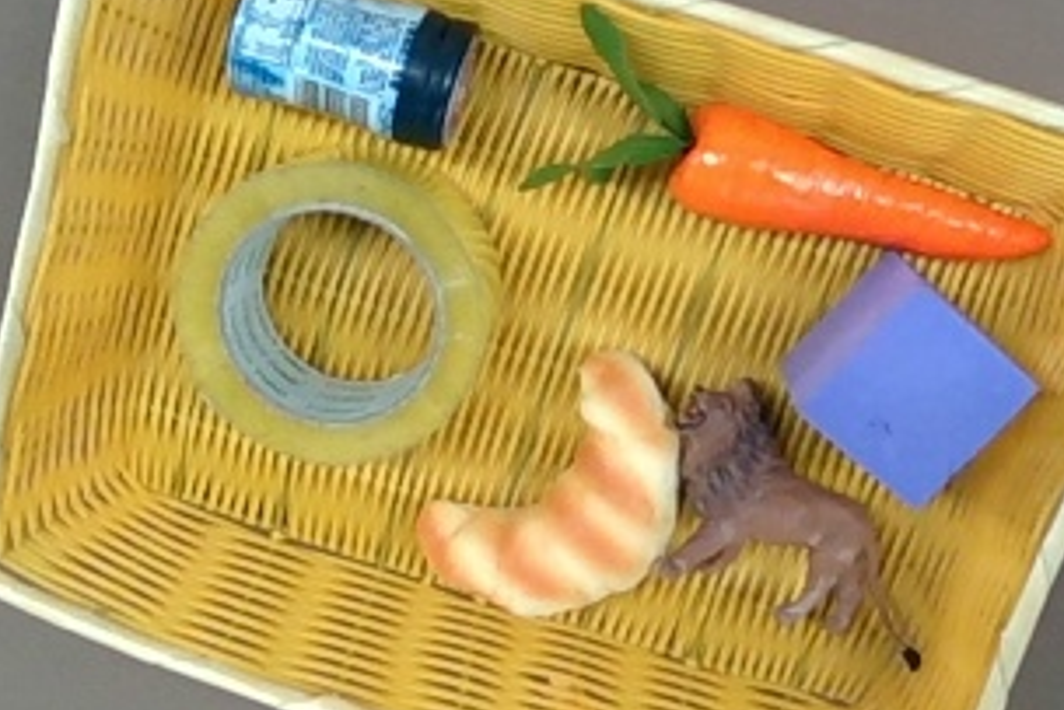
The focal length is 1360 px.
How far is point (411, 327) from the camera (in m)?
0.538
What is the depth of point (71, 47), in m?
0.458
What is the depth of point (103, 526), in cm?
53.8
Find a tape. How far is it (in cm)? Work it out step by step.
Pixel: (285, 403)
Endpoints: (176, 313), (495, 313)
Span in the image = 495 - 176 = 319 px
Actual span ≈ 11.4 cm
Distance = focal length · actual span / span in the image = 1360 · 11.4 / 319 = 48.6 cm
